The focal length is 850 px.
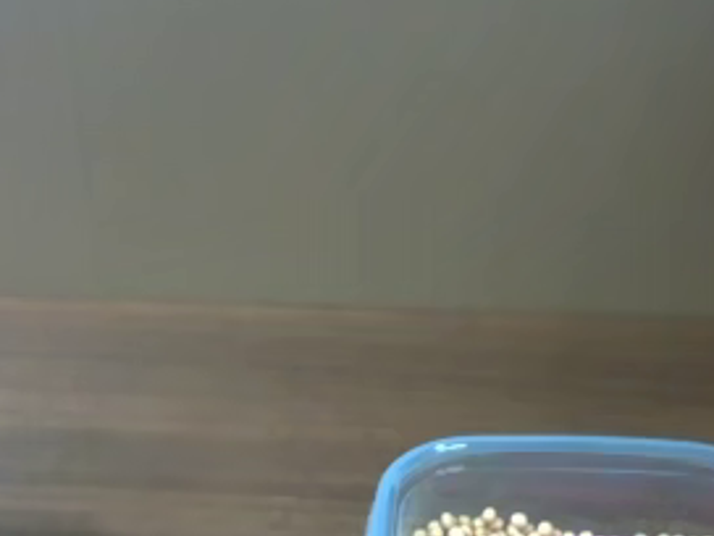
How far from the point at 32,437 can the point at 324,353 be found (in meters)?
0.186

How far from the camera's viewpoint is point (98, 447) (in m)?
0.462

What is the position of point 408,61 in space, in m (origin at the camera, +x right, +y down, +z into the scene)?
(0.035, -0.136, 0.576)

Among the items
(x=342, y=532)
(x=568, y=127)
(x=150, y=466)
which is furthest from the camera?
(x=568, y=127)

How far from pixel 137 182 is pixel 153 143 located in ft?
0.103

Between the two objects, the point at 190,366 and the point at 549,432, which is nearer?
the point at 549,432

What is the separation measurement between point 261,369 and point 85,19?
0.833 feet

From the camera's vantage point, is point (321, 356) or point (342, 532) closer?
point (342, 532)

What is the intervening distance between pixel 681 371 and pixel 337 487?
0.832 ft

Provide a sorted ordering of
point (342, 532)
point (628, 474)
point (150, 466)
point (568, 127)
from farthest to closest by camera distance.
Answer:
1. point (568, 127)
2. point (150, 466)
3. point (342, 532)
4. point (628, 474)

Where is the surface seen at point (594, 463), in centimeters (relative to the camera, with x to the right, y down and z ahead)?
(9.6, 7.8, 33.1)

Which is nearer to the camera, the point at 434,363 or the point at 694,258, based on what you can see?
the point at 434,363

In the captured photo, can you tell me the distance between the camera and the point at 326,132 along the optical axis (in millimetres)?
596

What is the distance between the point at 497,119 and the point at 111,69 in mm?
260

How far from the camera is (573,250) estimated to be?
61.5cm

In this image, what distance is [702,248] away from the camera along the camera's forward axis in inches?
23.93

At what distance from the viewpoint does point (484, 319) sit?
62.0 cm

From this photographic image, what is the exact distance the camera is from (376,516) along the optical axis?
0.294 meters

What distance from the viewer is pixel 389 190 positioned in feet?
1.994

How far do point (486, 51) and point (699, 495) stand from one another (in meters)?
0.341

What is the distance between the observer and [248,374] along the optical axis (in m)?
0.542

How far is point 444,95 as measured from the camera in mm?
582

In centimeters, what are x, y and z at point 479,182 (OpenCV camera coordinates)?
(8.7, -6.0, 60.2)
